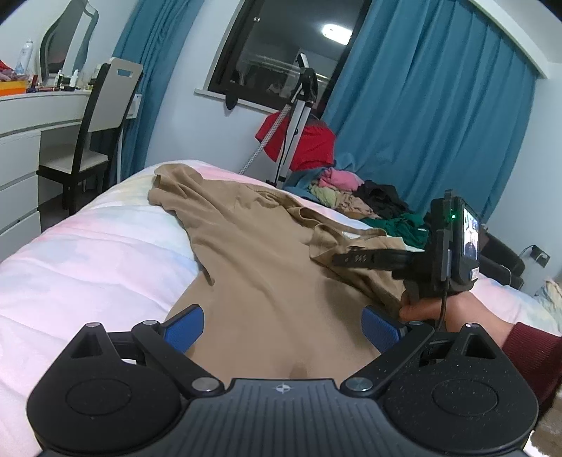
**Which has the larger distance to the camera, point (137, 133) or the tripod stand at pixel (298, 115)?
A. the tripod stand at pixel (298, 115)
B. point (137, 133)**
B

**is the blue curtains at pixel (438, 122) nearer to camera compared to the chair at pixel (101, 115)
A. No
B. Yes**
A

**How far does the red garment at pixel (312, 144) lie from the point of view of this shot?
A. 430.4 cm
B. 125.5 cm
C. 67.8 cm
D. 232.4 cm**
B

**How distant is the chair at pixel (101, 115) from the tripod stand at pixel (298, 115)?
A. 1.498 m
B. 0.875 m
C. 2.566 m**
B

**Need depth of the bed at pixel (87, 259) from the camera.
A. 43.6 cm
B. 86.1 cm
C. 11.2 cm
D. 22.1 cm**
D

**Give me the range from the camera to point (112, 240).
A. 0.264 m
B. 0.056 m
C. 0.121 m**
A

